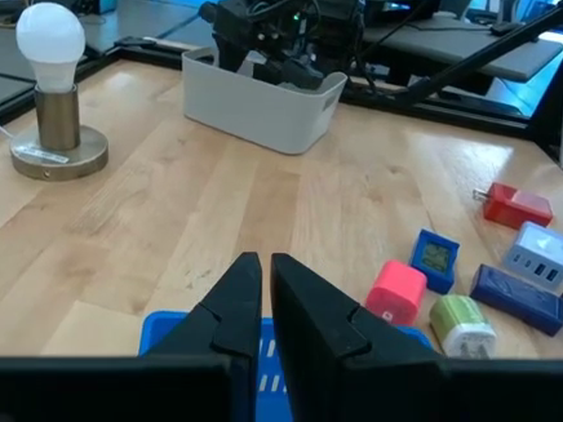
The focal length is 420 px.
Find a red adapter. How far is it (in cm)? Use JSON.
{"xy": [395, 294], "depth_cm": 29.2}
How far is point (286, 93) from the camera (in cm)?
47.9
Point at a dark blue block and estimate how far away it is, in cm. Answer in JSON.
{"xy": [501, 291], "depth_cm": 33.3}
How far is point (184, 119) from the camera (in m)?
0.576
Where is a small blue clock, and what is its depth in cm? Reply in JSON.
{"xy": [433, 254], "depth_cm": 37.1}
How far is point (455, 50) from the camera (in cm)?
89.7
